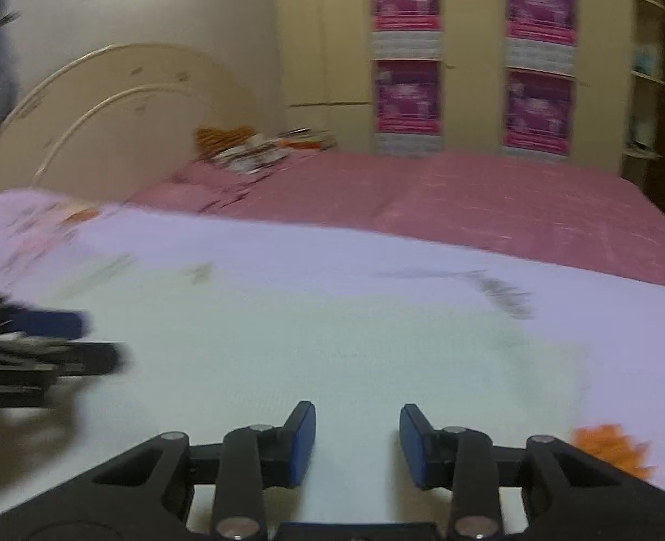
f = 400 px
- the spot at 478,98 z distance from camera (meters): 2.04
- the spot at 360,120 z distance from camera (meters): 2.35
- distance between the spot at 431,168 and the spot at 145,252 (meters): 1.29
- the spot at 640,101 vs the spot at 351,312 closest: spot at 351,312
- the spot at 360,120 / the spot at 351,312 distance (meters): 2.28
- the spot at 577,307 depth (meters): 0.26
